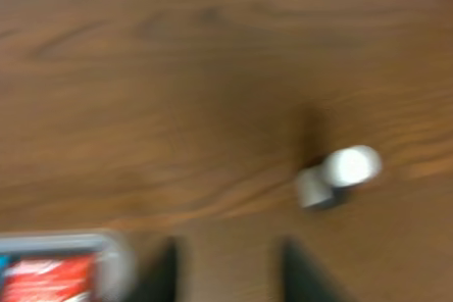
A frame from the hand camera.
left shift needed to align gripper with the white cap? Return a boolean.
false
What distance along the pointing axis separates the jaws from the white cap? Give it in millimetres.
172 mm
